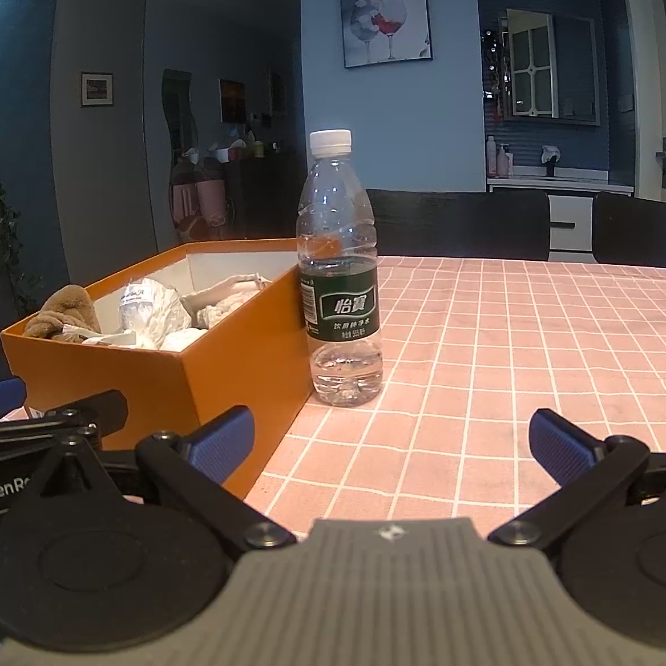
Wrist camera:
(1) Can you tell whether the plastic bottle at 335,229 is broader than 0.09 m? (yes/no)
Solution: No
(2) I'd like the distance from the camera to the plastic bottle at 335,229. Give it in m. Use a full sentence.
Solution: In camera coordinates, the plastic bottle at 335,229 has a depth of 0.311 m.
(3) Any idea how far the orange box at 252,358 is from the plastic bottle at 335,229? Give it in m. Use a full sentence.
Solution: The orange box at 252,358 and the plastic bottle at 335,229 sit about 0.112 m from each other.
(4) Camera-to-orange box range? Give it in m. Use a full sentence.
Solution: The range from the camera to the orange box is 0.271 m.
